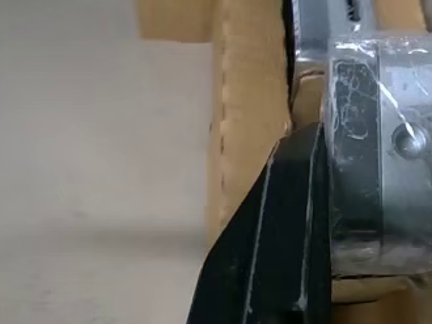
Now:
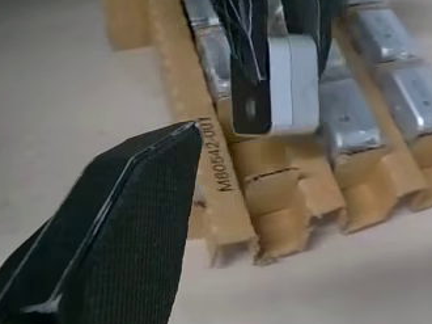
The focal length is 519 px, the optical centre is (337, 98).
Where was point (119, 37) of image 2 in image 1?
[158, 23]
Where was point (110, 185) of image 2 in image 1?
on the gripper
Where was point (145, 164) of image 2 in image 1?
on the gripper
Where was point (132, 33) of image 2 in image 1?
[182, 20]
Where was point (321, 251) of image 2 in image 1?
out of view
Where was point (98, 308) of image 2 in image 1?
on the gripper
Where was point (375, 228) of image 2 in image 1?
out of view
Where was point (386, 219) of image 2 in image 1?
out of view
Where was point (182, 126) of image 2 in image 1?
on the gripper
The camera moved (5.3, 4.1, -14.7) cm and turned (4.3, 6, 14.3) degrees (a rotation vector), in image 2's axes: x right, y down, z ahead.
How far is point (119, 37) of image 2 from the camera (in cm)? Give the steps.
Match in image 1: (158, 23)
Lens distortion: small
With the camera's turn undone = (158, 23) rotated by (-4.3, -6, -14.3) degrees = (87, 115)
Parallax in y = 115 - 37 = 78 px
Pixels from centre = 115 - 98 = 17 px
Depth = (focal length · move down - pixels from centre · move ahead) / parallax = (519 · 4.1 - 17 · (-14.7)) / 78 = (2127.9 - (-249.9)) / 78 = 2377.8 / 78 = 30.5 cm
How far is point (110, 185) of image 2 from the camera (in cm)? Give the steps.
Match in image 1: it moves with the camera, so can't triangulate
Depth by eye ≈ 6.9 cm
